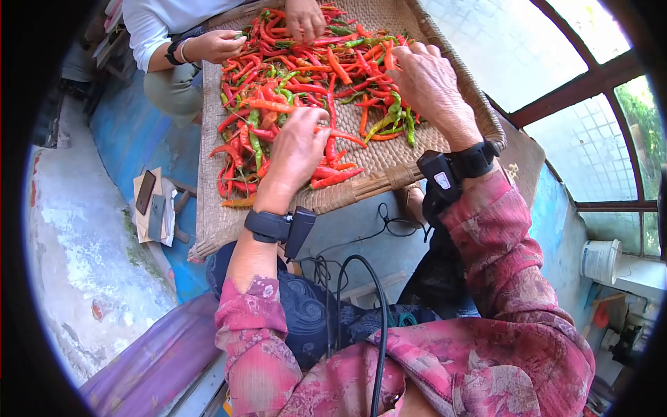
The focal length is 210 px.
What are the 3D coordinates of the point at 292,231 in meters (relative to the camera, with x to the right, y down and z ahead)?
(-0.077, 0.024, 0.275)

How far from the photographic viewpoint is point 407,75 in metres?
0.21

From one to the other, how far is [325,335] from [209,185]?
1.239ft

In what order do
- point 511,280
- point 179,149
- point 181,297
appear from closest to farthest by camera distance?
point 511,280, point 181,297, point 179,149

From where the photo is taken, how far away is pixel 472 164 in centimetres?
21.3

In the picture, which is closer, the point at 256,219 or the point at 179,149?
the point at 256,219

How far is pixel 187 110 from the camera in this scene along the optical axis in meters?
0.43

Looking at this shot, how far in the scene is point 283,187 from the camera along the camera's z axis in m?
0.24

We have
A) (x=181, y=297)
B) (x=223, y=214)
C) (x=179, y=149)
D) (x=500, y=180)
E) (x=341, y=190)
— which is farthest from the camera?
(x=179, y=149)

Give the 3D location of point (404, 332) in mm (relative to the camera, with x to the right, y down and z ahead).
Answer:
(79, 177, 273)

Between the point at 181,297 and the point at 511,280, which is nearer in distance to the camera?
the point at 511,280

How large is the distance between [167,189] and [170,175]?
27.3cm

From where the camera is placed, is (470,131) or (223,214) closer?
(470,131)

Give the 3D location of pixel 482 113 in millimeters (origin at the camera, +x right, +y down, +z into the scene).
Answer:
(243, -184, 308)

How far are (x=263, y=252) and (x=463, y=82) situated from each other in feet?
1.50

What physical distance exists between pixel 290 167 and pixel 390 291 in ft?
2.01

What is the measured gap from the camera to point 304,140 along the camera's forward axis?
257 millimetres

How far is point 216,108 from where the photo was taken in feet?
1.24

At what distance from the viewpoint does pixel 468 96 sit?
321mm

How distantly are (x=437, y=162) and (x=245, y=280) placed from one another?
0.872 feet

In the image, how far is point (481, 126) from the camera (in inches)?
12.90

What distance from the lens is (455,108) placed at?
0.20m

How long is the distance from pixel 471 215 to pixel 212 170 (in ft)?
1.57
